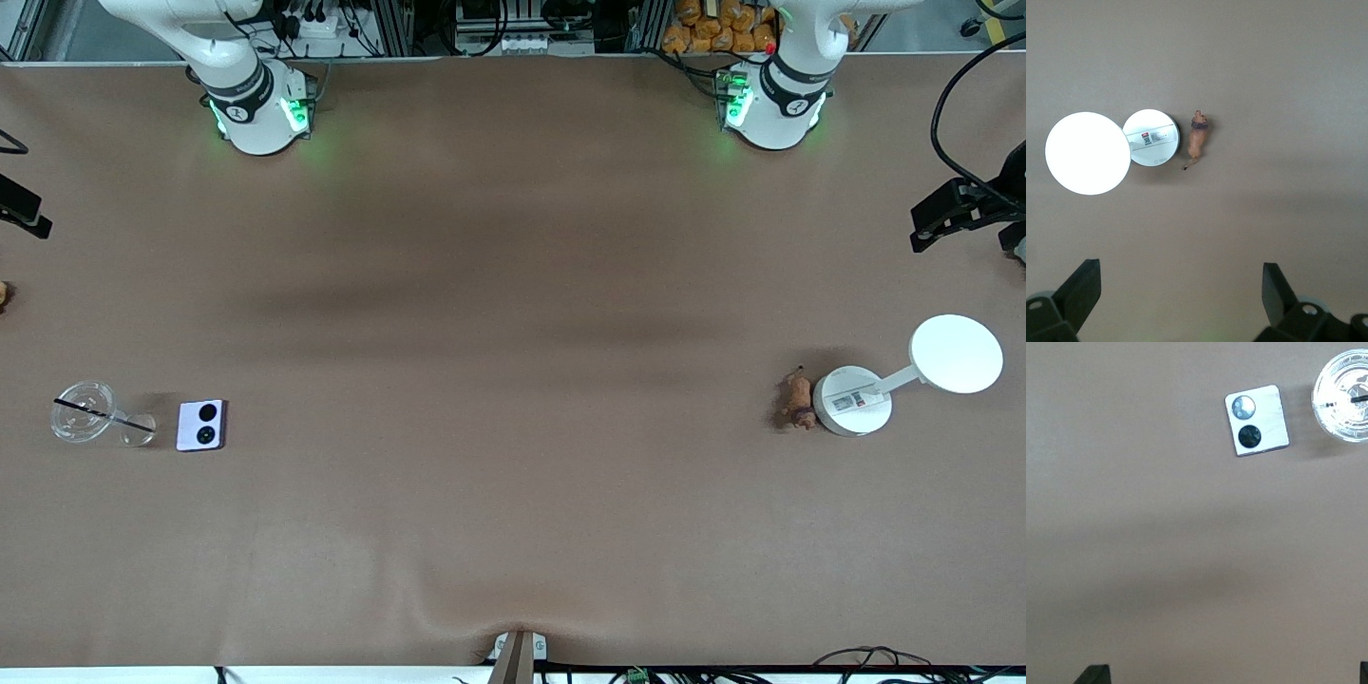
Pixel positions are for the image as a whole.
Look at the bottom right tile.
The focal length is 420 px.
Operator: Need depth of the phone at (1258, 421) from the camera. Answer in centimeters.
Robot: 58.3 centimeters
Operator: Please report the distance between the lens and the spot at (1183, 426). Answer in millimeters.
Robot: 605 millimeters
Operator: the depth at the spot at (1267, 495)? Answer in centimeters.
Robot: 60.0 centimeters
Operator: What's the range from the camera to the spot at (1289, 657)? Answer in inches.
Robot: 25.1 inches
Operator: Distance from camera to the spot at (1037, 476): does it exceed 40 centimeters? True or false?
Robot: True
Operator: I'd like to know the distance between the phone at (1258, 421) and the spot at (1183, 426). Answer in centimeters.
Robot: 10.6 centimeters
